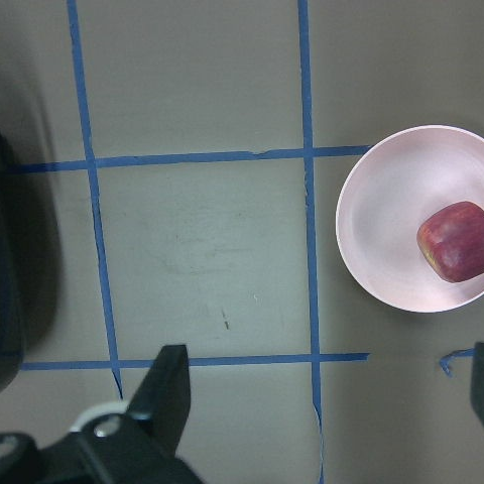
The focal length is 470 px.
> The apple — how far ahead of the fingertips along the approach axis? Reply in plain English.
282 mm ahead.
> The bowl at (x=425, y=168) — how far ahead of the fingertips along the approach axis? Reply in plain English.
353 mm ahead.
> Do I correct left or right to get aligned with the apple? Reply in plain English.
Right, judging by the image.
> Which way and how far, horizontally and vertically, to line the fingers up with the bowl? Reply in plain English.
Go 116 mm to the right and 43 mm up.
